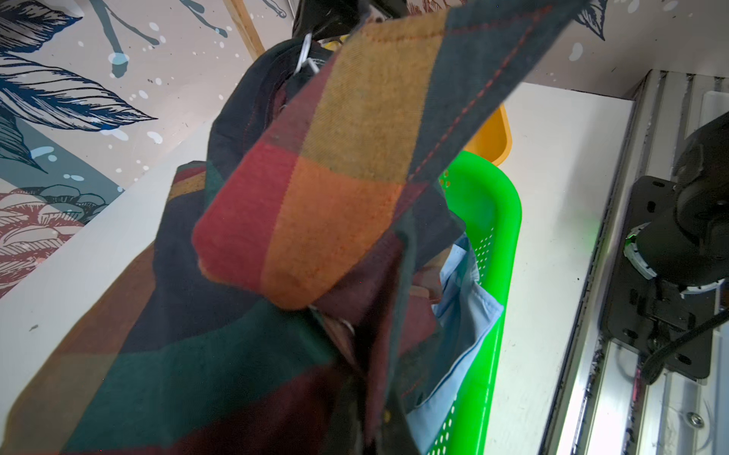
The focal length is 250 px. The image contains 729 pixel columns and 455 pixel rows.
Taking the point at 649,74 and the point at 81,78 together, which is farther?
the point at 81,78

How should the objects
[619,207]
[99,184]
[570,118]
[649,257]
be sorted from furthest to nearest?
1. [99,184]
2. [570,118]
3. [619,207]
4. [649,257]

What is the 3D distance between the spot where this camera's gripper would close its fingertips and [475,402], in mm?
107

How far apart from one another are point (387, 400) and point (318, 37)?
258 millimetres

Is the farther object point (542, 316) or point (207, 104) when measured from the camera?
point (207, 104)

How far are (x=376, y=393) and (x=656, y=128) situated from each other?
0.508 m

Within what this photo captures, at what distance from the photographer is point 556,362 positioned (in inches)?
9.49

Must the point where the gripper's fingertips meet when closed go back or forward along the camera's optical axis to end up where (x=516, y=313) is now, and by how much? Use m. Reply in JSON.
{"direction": "forward", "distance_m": 0.171}

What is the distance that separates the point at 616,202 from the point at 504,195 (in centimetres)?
19.3

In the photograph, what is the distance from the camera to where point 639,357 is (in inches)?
9.04

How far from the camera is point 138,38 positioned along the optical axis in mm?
475

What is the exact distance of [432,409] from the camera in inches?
6.61

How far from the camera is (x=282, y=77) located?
0.754 feet

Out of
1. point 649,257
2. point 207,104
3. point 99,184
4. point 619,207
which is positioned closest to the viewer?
point 649,257

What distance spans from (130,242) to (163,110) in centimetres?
27.9

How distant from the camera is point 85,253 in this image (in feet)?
1.404

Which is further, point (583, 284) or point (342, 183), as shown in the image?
point (583, 284)

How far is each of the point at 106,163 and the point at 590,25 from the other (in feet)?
2.879

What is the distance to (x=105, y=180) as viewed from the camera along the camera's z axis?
497 mm

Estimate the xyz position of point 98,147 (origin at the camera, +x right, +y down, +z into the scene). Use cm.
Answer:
(-49.4, -13.2, 47.8)

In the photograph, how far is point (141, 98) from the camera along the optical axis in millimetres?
505

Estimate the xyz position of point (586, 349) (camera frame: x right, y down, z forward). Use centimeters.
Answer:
(21.1, 11.2, 24.0)

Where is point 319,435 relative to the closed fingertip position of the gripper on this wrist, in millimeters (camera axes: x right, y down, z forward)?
(-15, 18, -7)

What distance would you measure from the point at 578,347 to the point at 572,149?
0.249 metres

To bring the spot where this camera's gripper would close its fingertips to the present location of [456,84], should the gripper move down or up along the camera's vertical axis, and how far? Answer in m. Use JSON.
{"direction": "up", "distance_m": 0.079}

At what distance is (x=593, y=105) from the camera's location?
0.386m

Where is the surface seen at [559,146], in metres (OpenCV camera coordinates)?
(0.278, -0.100, 0.361)
